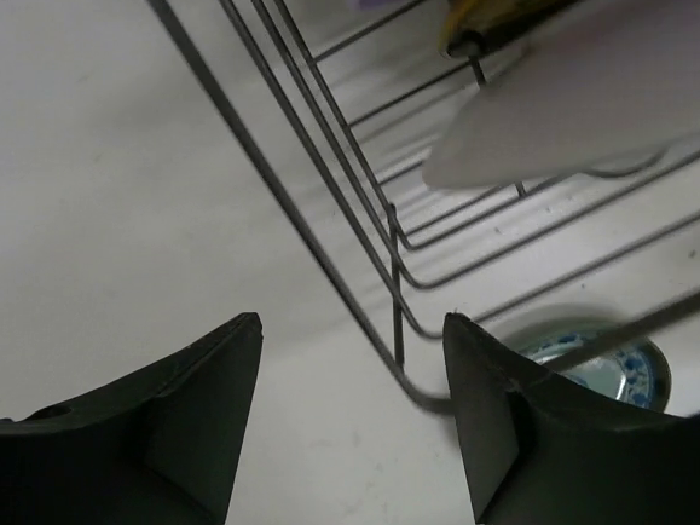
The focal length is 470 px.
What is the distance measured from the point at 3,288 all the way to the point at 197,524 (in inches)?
8.73

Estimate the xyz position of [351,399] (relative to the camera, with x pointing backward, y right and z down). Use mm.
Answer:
(-316, 1, 92)

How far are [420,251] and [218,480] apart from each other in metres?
0.181

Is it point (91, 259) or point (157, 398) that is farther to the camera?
point (91, 259)

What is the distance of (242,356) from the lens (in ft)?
0.438

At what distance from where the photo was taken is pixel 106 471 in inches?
2.58

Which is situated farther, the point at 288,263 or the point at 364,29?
the point at 288,263

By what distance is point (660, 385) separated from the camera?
317 mm

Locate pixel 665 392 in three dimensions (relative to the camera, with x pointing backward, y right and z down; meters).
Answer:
(-0.318, 0.221, 0.091)

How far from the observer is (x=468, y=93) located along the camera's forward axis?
22.7 centimetres

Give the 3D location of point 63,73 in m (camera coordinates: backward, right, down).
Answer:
(-0.209, -0.124, -0.082)

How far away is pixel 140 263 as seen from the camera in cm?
25.5

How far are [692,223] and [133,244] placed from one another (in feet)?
1.042

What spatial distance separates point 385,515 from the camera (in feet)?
1.247

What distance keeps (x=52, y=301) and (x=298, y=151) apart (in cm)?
15.9

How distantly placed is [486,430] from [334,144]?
0.169 m

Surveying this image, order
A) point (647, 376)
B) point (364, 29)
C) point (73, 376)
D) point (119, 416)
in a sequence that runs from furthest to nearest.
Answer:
point (647, 376) → point (73, 376) → point (364, 29) → point (119, 416)

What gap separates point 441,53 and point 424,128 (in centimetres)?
3.6

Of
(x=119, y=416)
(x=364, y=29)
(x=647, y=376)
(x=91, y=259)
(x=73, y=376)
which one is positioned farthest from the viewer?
(x=647, y=376)

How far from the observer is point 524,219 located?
0.263m

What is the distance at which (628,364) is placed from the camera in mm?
316

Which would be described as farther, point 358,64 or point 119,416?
point 358,64

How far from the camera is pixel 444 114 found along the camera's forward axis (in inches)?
9.10
